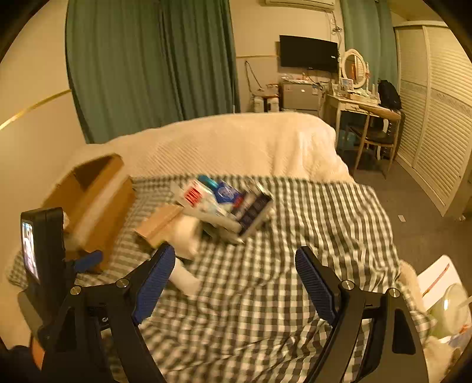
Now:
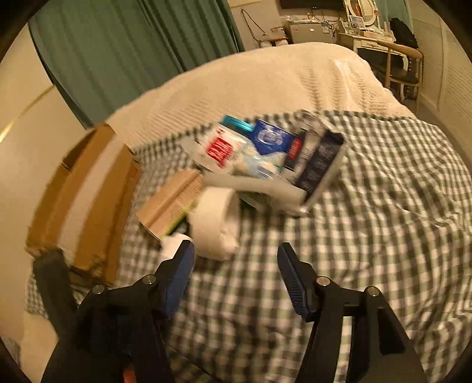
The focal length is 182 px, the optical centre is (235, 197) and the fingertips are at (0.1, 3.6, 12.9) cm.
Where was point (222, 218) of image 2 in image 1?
[189, 235]
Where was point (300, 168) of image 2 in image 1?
[240, 214]
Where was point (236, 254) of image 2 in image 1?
[194, 259]
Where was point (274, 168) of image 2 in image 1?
[224, 212]
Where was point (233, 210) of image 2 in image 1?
[197, 232]
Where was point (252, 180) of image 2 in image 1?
[210, 217]
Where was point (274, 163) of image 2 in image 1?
[225, 209]
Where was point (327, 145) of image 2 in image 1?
[260, 201]
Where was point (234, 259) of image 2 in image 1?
[192, 262]
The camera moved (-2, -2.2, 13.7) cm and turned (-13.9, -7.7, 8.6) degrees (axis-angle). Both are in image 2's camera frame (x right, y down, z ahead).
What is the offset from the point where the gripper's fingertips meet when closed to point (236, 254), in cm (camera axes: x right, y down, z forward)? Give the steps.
Match in image 1: (194, 259)
Lens distortion: too large to triangulate
Depth by eye: about 20.2 cm
Right of the camera: about 0.2 cm
Down from the camera: about 6.6 cm
Offset = (right, down, depth) - fingertips = (0.2, 6.6, 20.2) - (0.1, 3.6, 12.9) = (0.1, 3.0, 7.3) cm
Would closing now pinch that exact spot? no
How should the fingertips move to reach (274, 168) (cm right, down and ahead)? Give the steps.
Match in image 1: (224, 212)
Lens distortion: small
Corrected for the turn = (224, 212) rotated by (13.9, 7.7, -8.6) degrees = (248, 167)
Disparity in x = 248 - 274 = -26 px
Pixels from centre = 248 - 235 = 13 px
Depth = (focal length * move right - pixels from centre * move ahead) / disparity = (182 * (-2) - 13 * 13.7) / (-26) = (-364 - 178.1) / (-26) = -542.1 / (-26) = 20.9 cm
Right of the camera: about 4.6 cm
Down from the camera: about -3.4 cm
Offset = (right, down, depth) - fingertips = (4.6, -3.4, 20.9) - (0.1, 3.6, 12.9) = (4.5, -7.0, 8.0) cm
Would closing now pinch that exact spot? no
